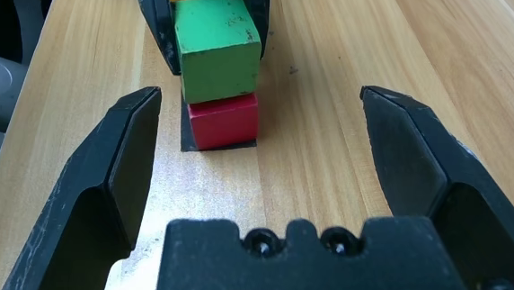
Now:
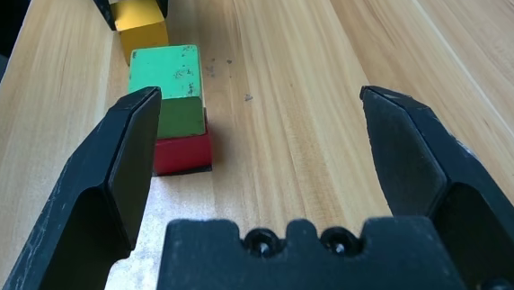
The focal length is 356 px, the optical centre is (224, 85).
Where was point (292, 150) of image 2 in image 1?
[343, 126]
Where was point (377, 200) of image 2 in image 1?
hidden
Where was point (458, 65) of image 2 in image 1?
out of view
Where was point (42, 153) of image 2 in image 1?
[77, 125]
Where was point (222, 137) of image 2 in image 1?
[266, 112]
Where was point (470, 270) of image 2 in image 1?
on the gripper
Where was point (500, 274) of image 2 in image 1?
on the gripper
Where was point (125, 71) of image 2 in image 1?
hidden
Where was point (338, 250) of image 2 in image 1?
on the gripper
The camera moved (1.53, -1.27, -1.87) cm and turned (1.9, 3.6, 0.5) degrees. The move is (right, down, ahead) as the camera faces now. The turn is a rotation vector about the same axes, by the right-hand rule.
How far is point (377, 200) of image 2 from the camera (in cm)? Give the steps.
Match in image 1: hidden, so can't triangulate
Depth ≈ 23.1 cm
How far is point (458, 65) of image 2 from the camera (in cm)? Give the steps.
Match in image 1: out of view, so can't triangulate
Depth ≈ 30.9 cm
